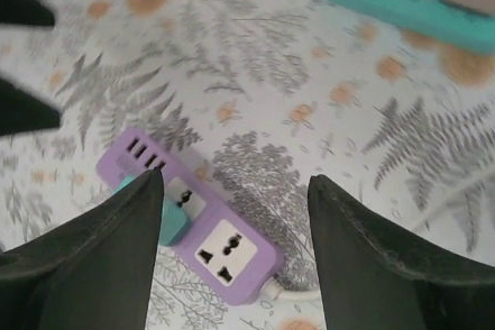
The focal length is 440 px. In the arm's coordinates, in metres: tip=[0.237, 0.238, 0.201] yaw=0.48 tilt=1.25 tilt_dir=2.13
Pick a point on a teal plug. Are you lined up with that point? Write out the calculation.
Teal plug: at (174, 220)
Where the gripper would land, going straight down: (299, 244)
Error right in the image ≈ -0.079 m
Error up in the image ≈ 0.012 m
Image right, in the arm's axes = (cos(yaw), sin(yaw)) = (cos(0.48), sin(0.48)) = (0.887, 0.462)
Image up, in the arm's axes = (-sin(yaw), cos(yaw)) = (-0.462, 0.887)
Move = error right * image right + error up * image up = -0.079 * (0.887, 0.462) + 0.012 * (-0.462, 0.887) = (-0.076, -0.026) m
Target = tip + move = (0.237, 0.238) + (-0.076, -0.026) = (0.161, 0.212) m
Distance to move = sqrt((-0.076)^2 + (-0.026)^2) = 0.080 m
Lined up (within 0.02 m)? 0.080 >= 0.02, so no
